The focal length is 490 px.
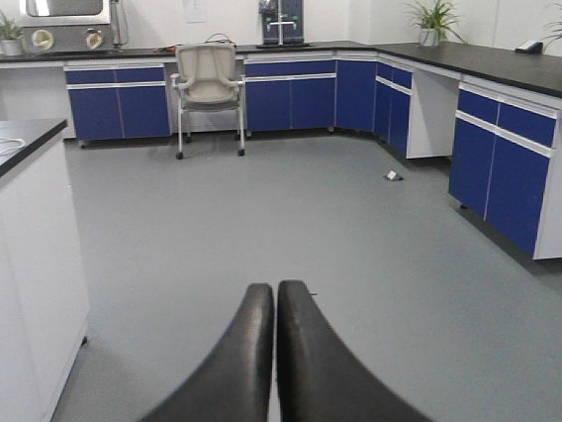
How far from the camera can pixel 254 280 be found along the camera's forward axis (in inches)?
81.36

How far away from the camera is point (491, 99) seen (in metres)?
2.214

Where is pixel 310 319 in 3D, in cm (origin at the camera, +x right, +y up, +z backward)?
(0.6, -2.1, -9.8)

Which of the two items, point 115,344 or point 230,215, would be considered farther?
point 230,215

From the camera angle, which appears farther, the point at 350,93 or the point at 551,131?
the point at 350,93

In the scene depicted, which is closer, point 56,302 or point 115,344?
point 56,302

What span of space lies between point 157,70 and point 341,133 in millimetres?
1708

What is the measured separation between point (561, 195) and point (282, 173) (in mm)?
1848

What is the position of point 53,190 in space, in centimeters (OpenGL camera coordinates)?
(-65.1, 5.9, -140.1)

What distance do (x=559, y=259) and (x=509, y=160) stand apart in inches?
18.89

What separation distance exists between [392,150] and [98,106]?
8.107 ft

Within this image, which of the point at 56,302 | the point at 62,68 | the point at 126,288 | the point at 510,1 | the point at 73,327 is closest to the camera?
the point at 56,302

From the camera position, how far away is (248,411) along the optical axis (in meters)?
0.068

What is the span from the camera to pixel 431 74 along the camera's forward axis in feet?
10.513

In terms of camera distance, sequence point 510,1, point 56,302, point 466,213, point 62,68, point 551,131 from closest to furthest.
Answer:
point 56,302, point 551,131, point 466,213, point 510,1, point 62,68

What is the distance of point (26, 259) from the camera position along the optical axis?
3.977 ft

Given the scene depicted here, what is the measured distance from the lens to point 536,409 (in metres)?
1.386

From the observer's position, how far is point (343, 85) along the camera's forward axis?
13.634 ft

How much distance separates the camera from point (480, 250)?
7.459 feet

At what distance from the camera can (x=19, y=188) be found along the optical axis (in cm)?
117.1

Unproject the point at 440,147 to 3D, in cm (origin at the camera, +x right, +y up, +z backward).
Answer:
(111.1, 44.6, -341.7)

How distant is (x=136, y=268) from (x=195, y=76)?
189.3 cm

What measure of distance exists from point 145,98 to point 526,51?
9.393 feet
